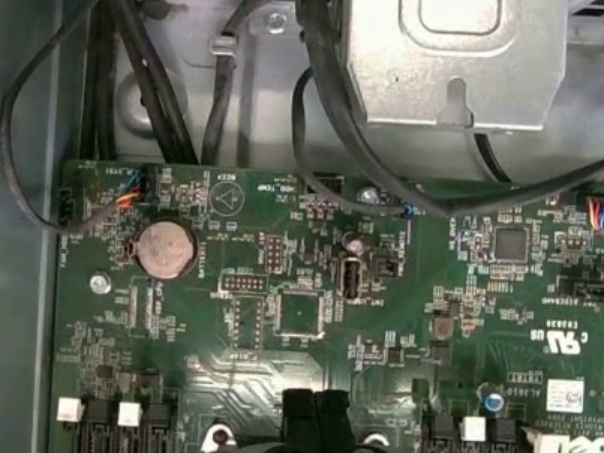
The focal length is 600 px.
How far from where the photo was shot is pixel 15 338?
0.626ft

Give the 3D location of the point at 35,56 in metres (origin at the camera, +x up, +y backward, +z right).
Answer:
(0.052, -0.176, -0.082)

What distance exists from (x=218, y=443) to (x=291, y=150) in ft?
0.358

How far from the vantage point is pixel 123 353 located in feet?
0.707

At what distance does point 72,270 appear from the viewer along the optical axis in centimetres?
21.4

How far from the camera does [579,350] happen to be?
0.715 ft

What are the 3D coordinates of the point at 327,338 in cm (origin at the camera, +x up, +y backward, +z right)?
(-4.0, -21.6, 0.9)

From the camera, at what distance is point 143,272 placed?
21.4 centimetres

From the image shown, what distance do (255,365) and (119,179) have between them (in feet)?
0.271

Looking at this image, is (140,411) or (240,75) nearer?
(140,411)

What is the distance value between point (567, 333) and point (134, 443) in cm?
15.9

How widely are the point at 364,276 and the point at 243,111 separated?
0.252 ft

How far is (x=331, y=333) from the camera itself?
216mm

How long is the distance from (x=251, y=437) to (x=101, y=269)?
81 mm

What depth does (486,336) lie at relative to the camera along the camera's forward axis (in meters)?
0.217

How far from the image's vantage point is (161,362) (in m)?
0.216

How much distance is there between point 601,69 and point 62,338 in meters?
0.225

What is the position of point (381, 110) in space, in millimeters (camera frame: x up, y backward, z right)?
(26, -130, 17)

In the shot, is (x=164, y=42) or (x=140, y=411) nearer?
(x=140, y=411)

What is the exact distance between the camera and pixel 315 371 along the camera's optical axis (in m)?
0.216
